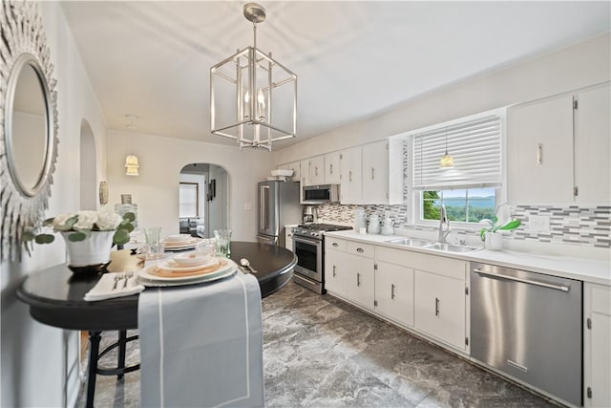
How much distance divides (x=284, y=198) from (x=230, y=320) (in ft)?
13.1

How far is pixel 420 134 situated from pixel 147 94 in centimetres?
317

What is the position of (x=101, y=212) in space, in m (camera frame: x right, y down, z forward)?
(-0.90, 0.04, 1.16)

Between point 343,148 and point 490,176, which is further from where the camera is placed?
point 343,148

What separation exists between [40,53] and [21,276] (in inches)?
38.9

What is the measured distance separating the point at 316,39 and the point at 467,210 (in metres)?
2.30

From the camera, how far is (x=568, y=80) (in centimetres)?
194

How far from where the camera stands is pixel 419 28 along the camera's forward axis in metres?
1.72

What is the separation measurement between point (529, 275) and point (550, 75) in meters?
1.54

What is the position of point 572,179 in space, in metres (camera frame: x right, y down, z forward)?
(1.93, -0.18, 1.89)

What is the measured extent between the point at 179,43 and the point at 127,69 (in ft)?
2.46

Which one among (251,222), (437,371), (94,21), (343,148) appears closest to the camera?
(94,21)

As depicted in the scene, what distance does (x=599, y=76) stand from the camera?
1815 millimetres

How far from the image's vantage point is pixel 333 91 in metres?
2.73

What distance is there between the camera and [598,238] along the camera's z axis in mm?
1950

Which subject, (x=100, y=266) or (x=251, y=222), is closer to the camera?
(x=100, y=266)

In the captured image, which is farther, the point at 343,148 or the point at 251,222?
the point at 251,222

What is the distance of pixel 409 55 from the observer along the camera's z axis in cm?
204

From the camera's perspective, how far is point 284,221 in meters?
4.89

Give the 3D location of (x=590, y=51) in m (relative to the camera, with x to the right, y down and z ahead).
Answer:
(2.03, -1.09, 1.86)

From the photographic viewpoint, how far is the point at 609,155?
1741mm

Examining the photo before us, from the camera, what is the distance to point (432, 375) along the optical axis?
203cm

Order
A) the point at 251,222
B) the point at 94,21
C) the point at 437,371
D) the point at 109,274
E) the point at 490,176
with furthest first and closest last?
1. the point at 251,222
2. the point at 490,176
3. the point at 437,371
4. the point at 94,21
5. the point at 109,274
